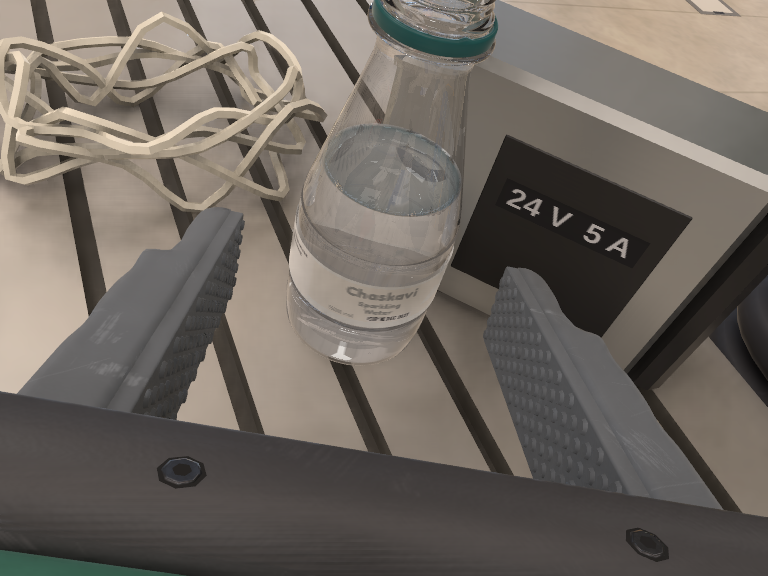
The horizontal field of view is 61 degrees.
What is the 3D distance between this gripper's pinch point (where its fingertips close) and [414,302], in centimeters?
3.0

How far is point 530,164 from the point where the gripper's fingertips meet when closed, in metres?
0.067

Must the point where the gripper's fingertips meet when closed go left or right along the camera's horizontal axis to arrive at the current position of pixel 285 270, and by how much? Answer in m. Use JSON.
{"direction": "left", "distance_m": 0.034}

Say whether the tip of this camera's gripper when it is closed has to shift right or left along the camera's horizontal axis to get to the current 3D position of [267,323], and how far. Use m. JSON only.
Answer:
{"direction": "left", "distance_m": 0.038}

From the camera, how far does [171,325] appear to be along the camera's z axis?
11.4cm

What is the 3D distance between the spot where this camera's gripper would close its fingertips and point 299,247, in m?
0.033

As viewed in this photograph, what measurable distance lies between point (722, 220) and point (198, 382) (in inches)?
6.75

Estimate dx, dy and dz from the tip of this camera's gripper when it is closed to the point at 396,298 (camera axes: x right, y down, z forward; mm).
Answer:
(8, 6, 19)

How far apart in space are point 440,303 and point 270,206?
0.089 meters

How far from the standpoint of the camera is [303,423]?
8.49 inches

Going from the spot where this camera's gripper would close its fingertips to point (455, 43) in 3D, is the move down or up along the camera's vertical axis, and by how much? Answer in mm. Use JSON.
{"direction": "up", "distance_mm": 54}

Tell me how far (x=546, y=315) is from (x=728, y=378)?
0.158 metres

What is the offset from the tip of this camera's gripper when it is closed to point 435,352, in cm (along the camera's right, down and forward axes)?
(2.4, 2.8, 7.0)

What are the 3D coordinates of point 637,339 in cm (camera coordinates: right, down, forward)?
(9.2, 1.9, 23.8)

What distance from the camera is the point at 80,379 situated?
0.093 meters

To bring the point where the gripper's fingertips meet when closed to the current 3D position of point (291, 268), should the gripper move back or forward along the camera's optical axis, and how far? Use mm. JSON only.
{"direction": "forward", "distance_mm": 34}

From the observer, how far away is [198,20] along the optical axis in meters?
0.363

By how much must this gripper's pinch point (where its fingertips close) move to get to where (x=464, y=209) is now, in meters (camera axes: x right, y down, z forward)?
(0.033, -0.025, 0.047)

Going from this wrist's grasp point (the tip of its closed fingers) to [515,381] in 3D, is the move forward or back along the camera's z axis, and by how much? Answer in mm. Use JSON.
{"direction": "back", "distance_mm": 28}

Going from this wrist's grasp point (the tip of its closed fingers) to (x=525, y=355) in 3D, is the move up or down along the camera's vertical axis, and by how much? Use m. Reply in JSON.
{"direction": "down", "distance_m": 0.019}
